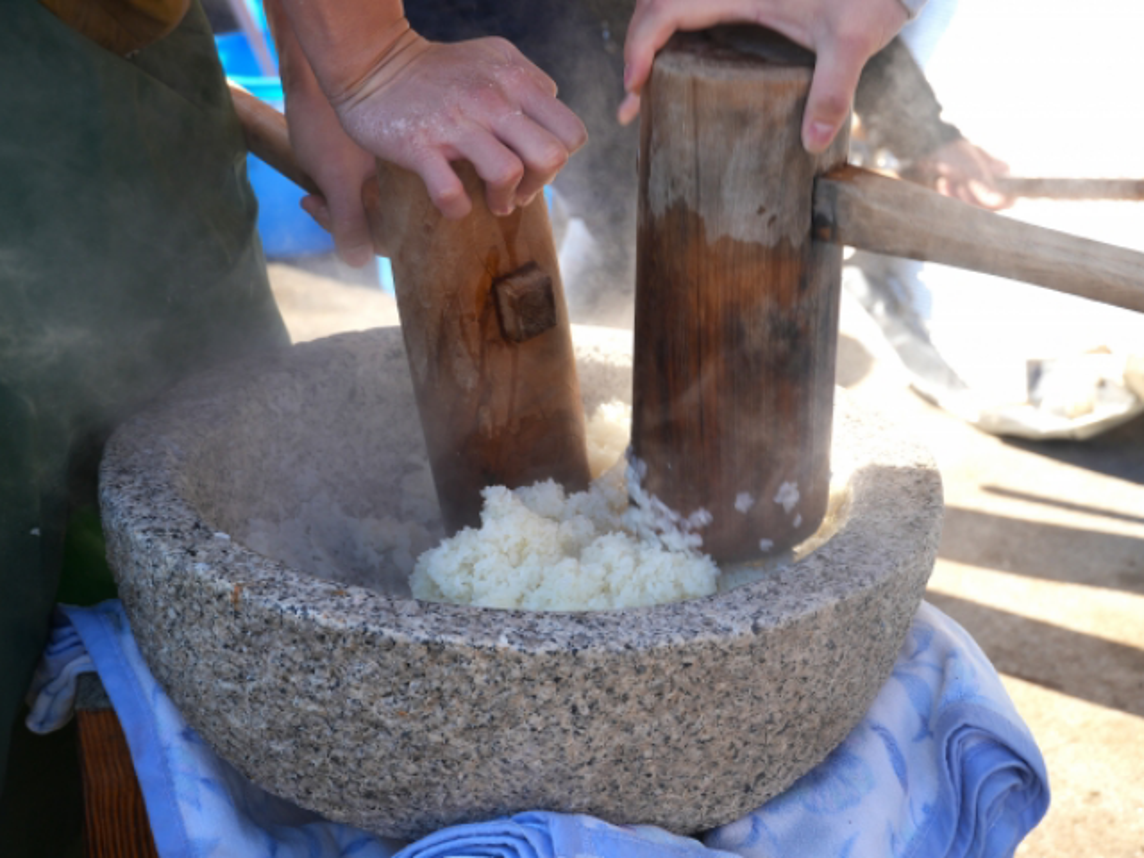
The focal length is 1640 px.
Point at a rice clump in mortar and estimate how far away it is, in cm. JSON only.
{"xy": [567, 551], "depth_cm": 110.7}
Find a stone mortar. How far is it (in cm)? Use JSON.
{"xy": [487, 672], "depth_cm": 92.4}
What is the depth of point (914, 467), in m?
1.142
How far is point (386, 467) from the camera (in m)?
1.304
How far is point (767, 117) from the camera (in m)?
0.970
